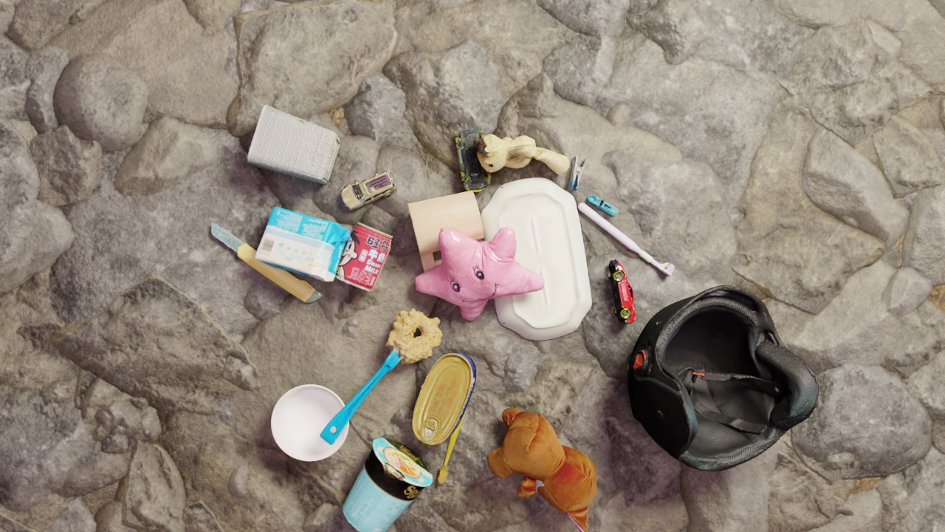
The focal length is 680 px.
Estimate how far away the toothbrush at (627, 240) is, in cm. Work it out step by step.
Opposite edges: (578, 205), (672, 272)
Physical size across the line of sight ≈ 19.0 cm
Size in the image = √((672 - 578)² + (272 - 205)²) = 115 px
Depth = focal length · physical size / size in the image = 680 · 19.0 / 115 = 112.3 cm
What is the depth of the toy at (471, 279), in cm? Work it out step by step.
Opposite edges: (414, 279), (543, 279)
Physical size across the line of sight ≈ 19.8 cm
Size in the image = 543 - 414 = 129 px
Depth = focal length · physical size / size in the image = 680 · 19.8 / 129 = 104.4 cm
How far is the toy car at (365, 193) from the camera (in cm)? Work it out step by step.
Opposite edges: (342, 201), (394, 179)
Physical size across the line of sight ≈ 9.0 cm
Size in the image = √((394 - 342)² + (201 - 179)²) = 56 px
Depth = focal length · physical size / size in the image = 680 · 9.0 / 56 = 109.3 cm
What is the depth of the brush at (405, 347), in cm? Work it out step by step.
Opposite edges: (420, 311), (333, 444)
Physical size across the line of sight ≈ 24.6 cm
Size in the image = √((420 - 333)² + (444 - 311)²) = 159 px
Depth = focal length · physical size / size in the image = 680 · 24.6 / 159 = 105.2 cm
